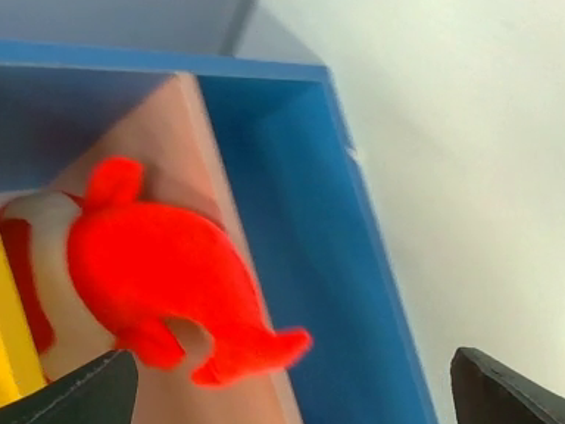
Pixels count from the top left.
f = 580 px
Q1. What is the current distance between the fingertips and the red plush toy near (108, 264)? Answer in a sentence.
A1. I'd put it at 185 mm.

